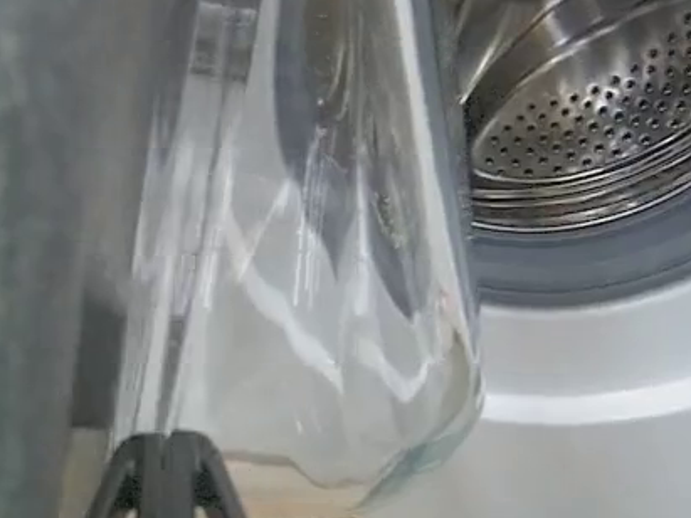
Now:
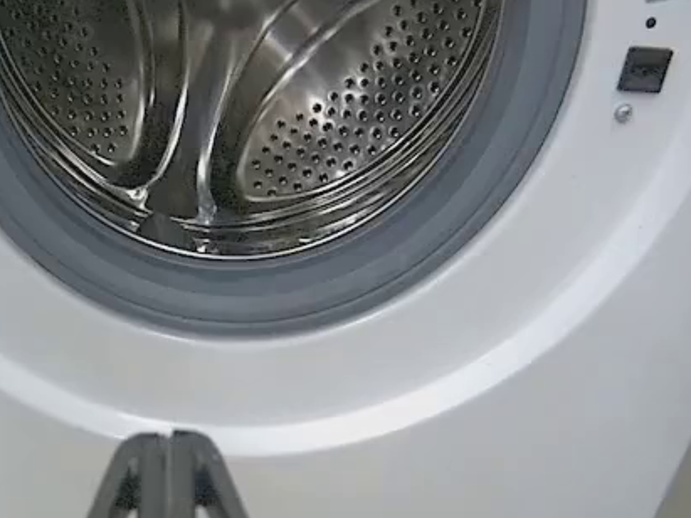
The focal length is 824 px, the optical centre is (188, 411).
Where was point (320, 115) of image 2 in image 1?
[574, 106]
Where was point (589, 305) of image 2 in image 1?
out of view
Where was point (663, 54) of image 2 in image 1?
out of view
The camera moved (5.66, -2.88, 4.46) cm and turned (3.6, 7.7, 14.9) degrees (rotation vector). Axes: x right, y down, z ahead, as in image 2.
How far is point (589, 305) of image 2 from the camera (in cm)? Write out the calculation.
Same point in image 1: out of view, so can't triangulate
Depth by eye ≈ 46.9 cm
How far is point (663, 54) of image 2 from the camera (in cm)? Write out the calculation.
Same point in image 1: out of view, so can't triangulate
Depth by eye ≈ 40.5 cm
